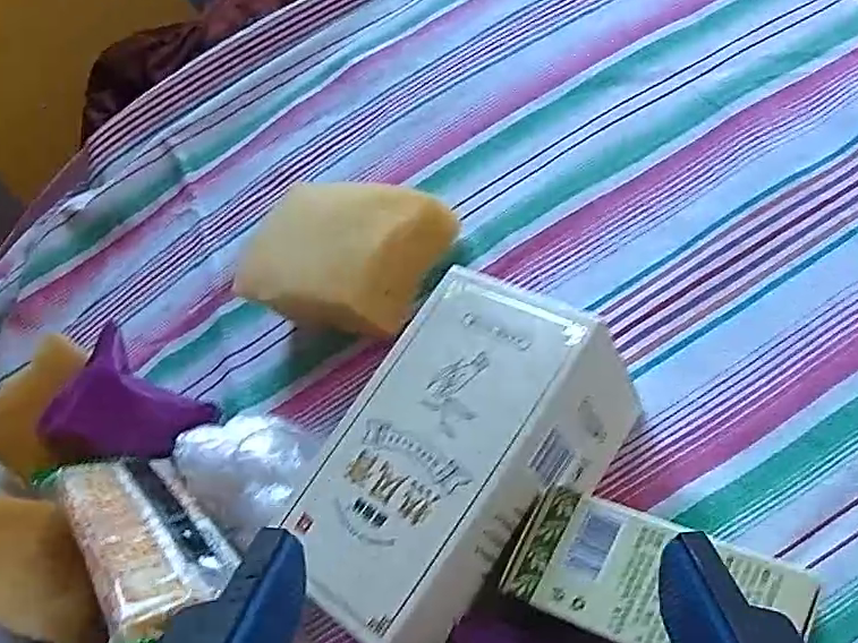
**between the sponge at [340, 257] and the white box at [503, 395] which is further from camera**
The sponge is more distant.

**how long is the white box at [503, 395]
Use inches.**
Looks like 3.7 in.

